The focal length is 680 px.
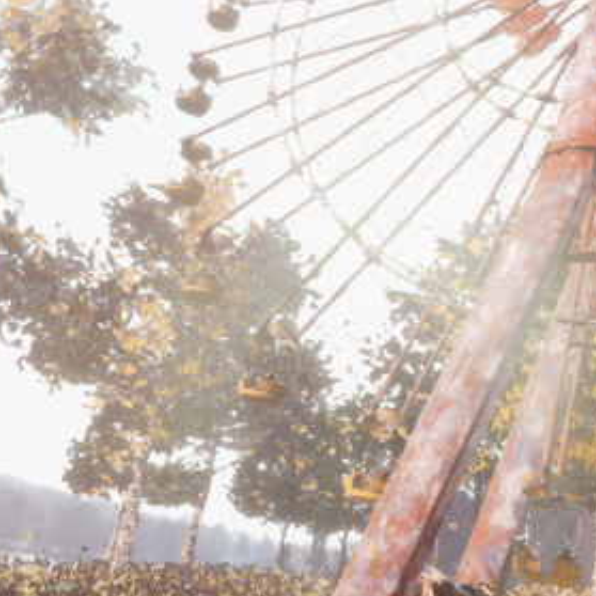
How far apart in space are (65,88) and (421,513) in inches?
1267

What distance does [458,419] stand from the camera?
1659cm

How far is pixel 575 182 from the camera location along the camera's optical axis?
18061mm

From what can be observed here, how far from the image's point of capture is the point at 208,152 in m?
31.4

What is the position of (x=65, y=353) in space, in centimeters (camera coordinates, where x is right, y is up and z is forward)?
(-1631, -354, 5272)

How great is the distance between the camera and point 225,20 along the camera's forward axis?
116ft

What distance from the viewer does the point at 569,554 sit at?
1767cm

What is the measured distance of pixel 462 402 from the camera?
54.8 feet

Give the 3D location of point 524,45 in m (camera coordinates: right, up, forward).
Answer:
(8.54, 9.54, 23.91)

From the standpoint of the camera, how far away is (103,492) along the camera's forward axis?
188 ft

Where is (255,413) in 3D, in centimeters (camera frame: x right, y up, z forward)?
(-295, -869, 5633)

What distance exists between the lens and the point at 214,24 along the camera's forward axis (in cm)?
3593

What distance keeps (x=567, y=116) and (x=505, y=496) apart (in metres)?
12.3

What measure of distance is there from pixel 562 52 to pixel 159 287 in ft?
103

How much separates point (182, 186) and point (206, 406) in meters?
27.7

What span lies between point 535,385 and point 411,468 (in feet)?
27.7

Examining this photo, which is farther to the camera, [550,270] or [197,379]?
[197,379]

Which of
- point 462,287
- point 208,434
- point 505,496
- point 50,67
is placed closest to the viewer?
point 505,496

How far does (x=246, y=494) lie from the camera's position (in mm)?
53504

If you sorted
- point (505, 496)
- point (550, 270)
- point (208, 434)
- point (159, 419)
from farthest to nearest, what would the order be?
point (208, 434)
point (159, 419)
point (505, 496)
point (550, 270)

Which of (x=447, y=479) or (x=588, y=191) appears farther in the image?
(x=588, y=191)

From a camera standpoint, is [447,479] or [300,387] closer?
[447,479]

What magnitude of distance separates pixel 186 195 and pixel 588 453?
20264 millimetres
